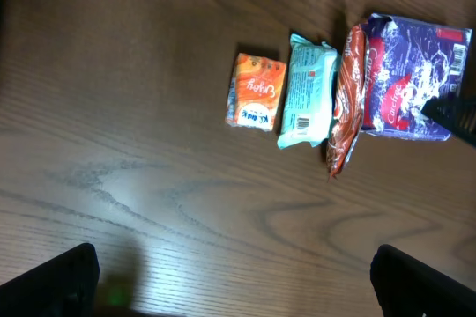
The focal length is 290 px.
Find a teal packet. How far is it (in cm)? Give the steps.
Position in the image: (315, 58)
Opposite edges: (304, 141), (315, 45)
Size in the image = √((315 - 304)² + (141 - 45)²) = 97 px
Actual size ≈ 10.4 cm
Distance from the camera = focal length · actual size / size in the image = 290 · 10.4 / 97 = 31.1 cm
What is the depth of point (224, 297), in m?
0.368
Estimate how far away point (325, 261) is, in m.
0.392
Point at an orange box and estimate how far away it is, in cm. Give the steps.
Position in the image: (258, 78)
Opposite edges: (248, 126), (262, 57)
Size in the image = √((262 - 248)² + (126 - 57)²) = 70 px
Actual size ≈ 7.2 cm
Distance from the camera = focal length · actual size / size in the image = 290 · 7.2 / 70 = 29.8 cm
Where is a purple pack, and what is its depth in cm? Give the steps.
Position in the image: (417, 49)
Opposite edges: (401, 138), (418, 21)
Size in the image = √((418 - 401)² + (138 - 21)²) = 118 px
Actual size ≈ 12.7 cm
Distance from the camera = focal length · actual size / size in the image = 290 · 12.7 / 118 = 31.2 cm
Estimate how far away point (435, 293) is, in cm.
6.7
